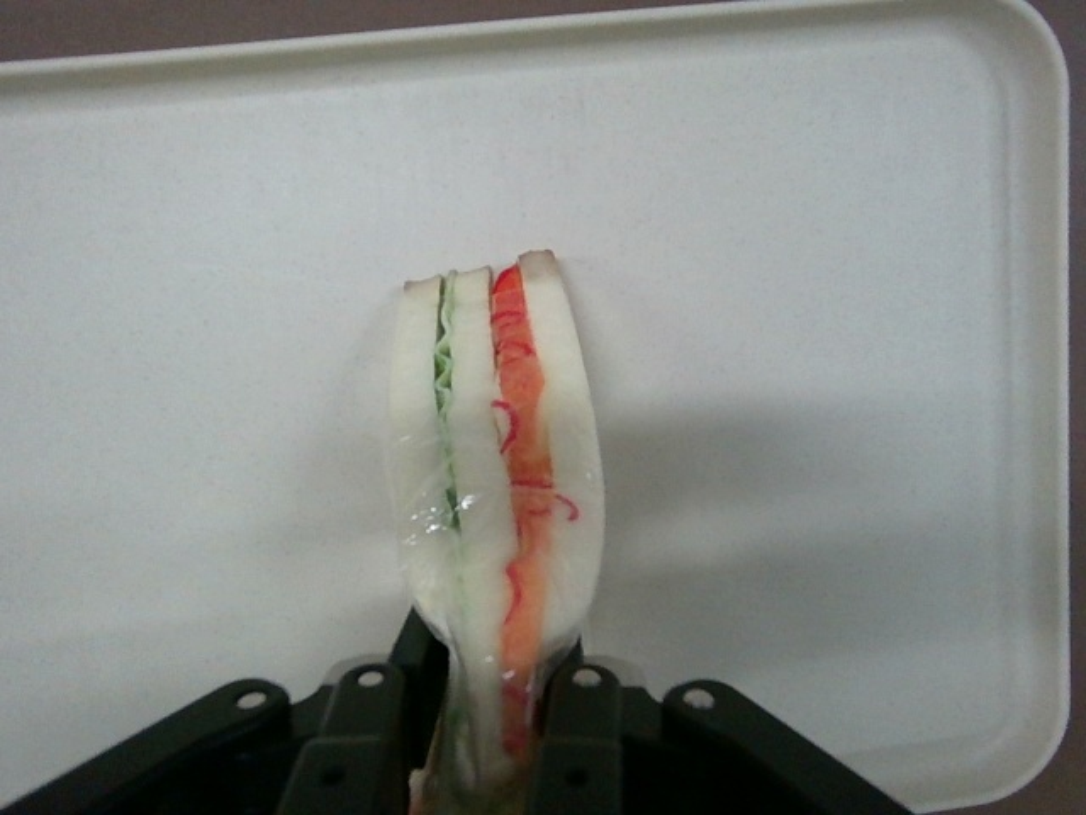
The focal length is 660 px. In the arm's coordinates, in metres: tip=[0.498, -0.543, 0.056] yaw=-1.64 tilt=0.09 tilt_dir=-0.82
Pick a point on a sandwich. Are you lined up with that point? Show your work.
Sandwich: pixel (494, 491)
Spot straight below the gripper: (498, 627)
Offset right in the image ≈ 0.000 m
Offset up in the image ≈ 0.039 m
Image right, in the arm's axes = (cos(yaw), sin(yaw)) = (cos(-1.64), sin(-1.64)) = (-0.069, -0.998)
Image up, in the arm's axes = (-sin(yaw), cos(yaw)) = (0.998, -0.069)
Move = offset right × image right + offset up × image up = 0.000 × (-0.069, -0.998) + 0.039 × (0.998, -0.069) = (0.039, -0.003) m
Target = tip + move = (0.498, -0.543) + (0.039, -0.003) = (0.537, -0.546) m
Distance to move = √(0.039² + (-0.003)²) = 0.039 m
Lined up (within 0.02 m)? 0.039 ≥ 0.02, so no
